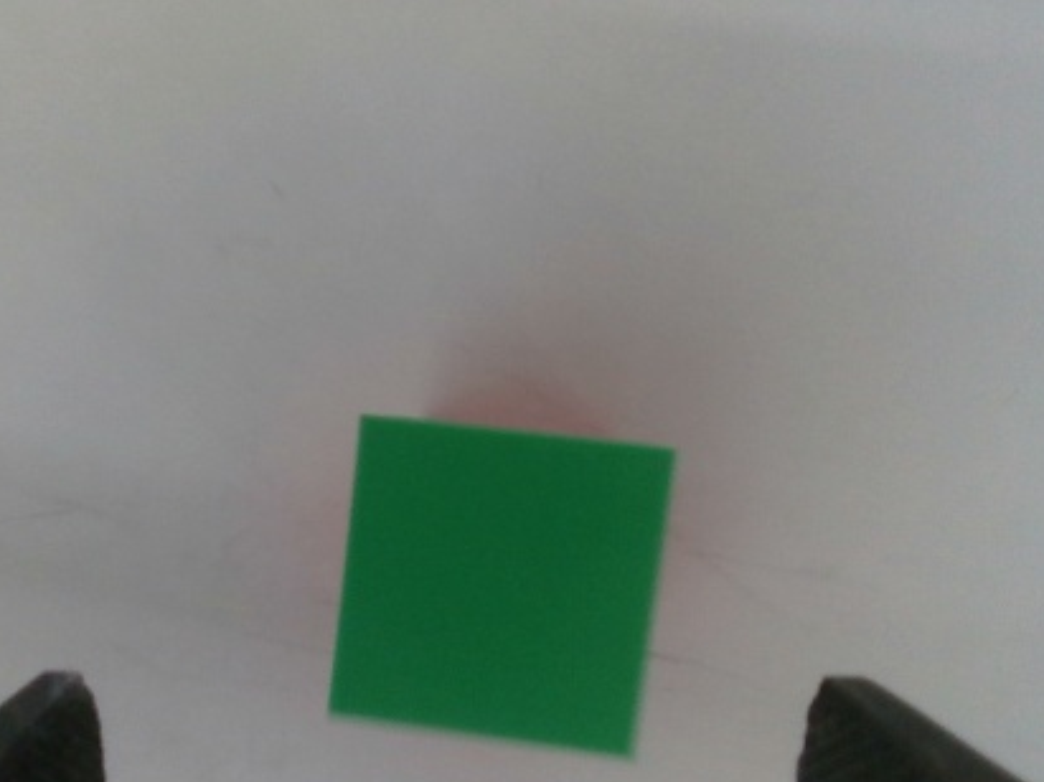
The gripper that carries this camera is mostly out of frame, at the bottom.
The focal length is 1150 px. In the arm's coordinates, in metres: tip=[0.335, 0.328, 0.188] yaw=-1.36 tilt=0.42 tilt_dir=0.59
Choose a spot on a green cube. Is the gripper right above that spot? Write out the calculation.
Green cube: at (504, 587)
Spot straight below the gripper: (493, 666)
Gap right in the image ~ 0.002 m
Gap up in the image ~ 0.012 m
Image right, in the arm's axes = (cos(yaw), sin(yaw)) = (cos(-1.36), sin(-1.36)) = (0.209, -0.978)
Image up, in the arm's axes = (-sin(yaw), cos(yaw)) = (0.978, 0.209)
Move = gap right * image right + gap up * image up = 0.002 * (0.209, -0.978) + 0.012 * (0.978, 0.209) = (0.012, 0.001) m
Goal = tip + move = (0.335, 0.328) + (0.012, 0.001) = (0.347, 0.329) m
Distance to move = sqrt(0.012**2 + 0.001**2) = 0.012 m
Lined up (within 0.02 m)? 0.012 < 0.02, so yes
